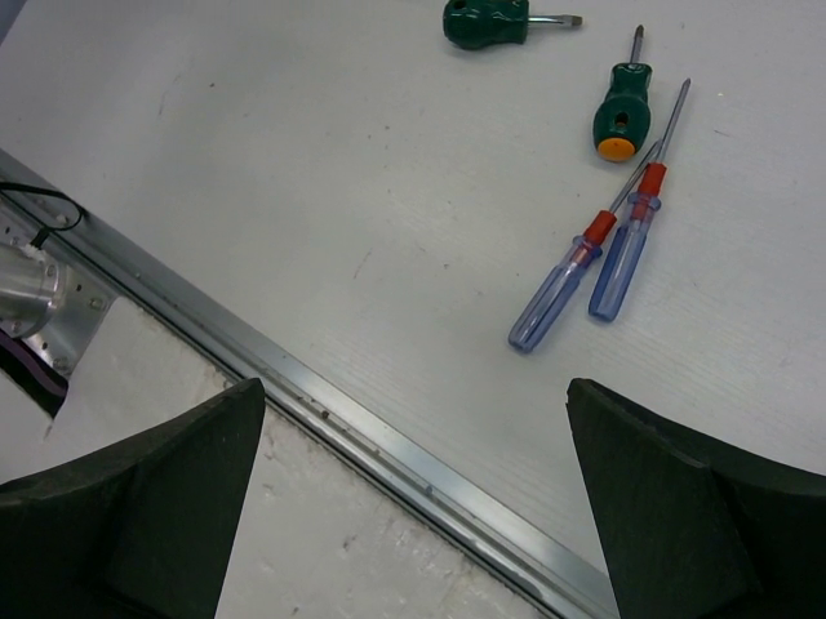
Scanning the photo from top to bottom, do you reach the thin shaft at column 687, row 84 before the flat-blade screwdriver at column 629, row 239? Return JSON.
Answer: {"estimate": "yes"}
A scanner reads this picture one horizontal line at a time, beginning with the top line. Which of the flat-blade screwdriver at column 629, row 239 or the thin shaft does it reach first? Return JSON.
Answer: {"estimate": "the thin shaft"}
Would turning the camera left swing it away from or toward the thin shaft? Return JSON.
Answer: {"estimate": "away from"}
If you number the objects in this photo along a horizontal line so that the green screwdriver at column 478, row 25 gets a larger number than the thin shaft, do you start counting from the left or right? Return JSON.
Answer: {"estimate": "right"}
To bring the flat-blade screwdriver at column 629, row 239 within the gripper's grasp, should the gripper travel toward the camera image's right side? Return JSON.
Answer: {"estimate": "yes"}
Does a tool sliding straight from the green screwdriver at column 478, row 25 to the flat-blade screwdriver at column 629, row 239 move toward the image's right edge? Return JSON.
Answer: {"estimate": "yes"}
